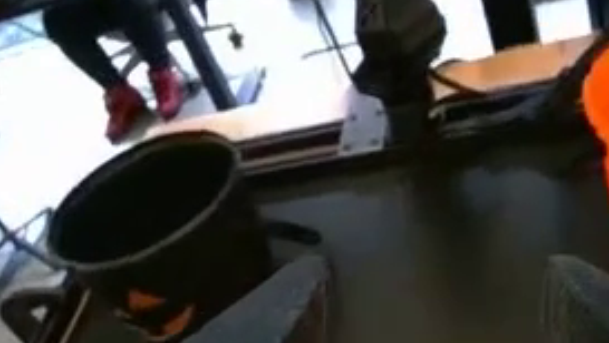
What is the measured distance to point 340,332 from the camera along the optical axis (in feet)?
1.985

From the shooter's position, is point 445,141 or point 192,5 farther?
point 192,5

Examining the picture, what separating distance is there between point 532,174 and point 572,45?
8.31 inches

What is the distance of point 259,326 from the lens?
0.081 meters

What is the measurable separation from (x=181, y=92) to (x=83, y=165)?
47.1cm

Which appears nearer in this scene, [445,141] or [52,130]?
[445,141]

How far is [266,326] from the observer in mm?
81

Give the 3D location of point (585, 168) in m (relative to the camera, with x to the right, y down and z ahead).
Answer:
(0.259, -0.003, 0.650)

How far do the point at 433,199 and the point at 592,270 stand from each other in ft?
1.972

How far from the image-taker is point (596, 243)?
57.8 centimetres

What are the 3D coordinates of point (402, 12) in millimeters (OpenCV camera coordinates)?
(91, -147, 663)

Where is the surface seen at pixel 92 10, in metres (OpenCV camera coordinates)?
(-0.770, -0.591, 2.687)

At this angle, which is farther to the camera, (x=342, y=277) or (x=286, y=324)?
(x=342, y=277)

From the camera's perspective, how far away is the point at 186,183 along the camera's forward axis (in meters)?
0.703

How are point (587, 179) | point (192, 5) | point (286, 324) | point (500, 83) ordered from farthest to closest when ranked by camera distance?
point (192, 5), point (500, 83), point (587, 179), point (286, 324)

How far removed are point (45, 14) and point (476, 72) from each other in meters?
2.247

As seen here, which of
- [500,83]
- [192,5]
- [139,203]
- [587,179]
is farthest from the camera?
[192,5]

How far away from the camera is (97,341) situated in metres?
0.710

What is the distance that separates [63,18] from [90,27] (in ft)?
0.319

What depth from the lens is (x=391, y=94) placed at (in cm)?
71.4

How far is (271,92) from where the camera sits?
2707 millimetres

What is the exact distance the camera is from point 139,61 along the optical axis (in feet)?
9.745

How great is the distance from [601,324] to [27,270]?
8.246ft
